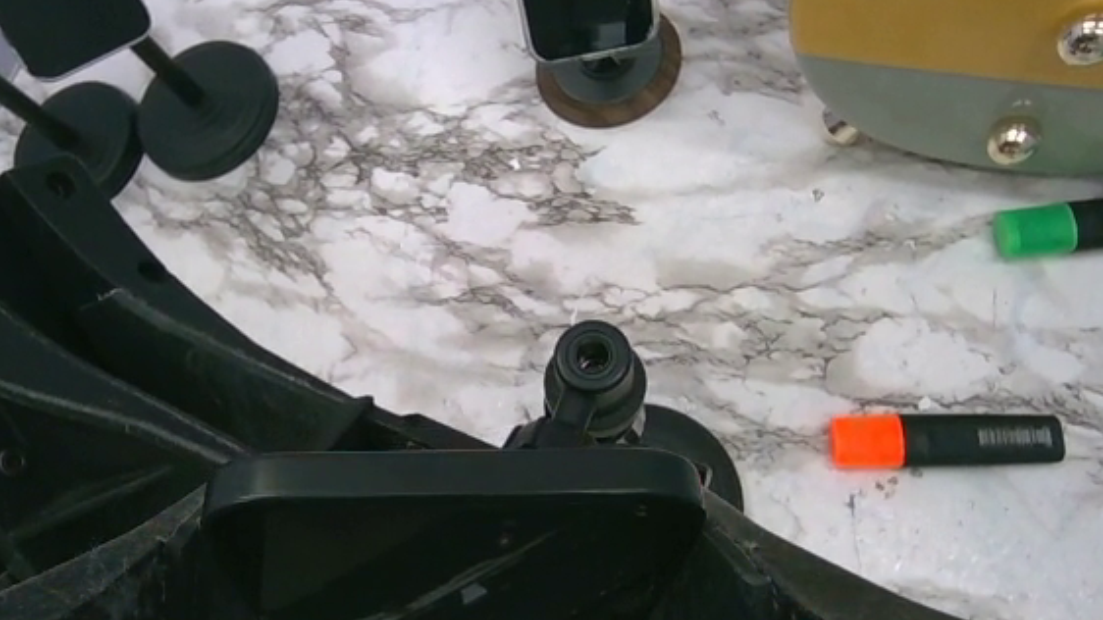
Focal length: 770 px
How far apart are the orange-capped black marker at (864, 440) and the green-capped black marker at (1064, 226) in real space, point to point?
That's roughly 151 millimetres.
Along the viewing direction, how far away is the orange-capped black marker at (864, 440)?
Around 390 millimetres.
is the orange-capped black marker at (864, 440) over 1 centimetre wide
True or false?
True.
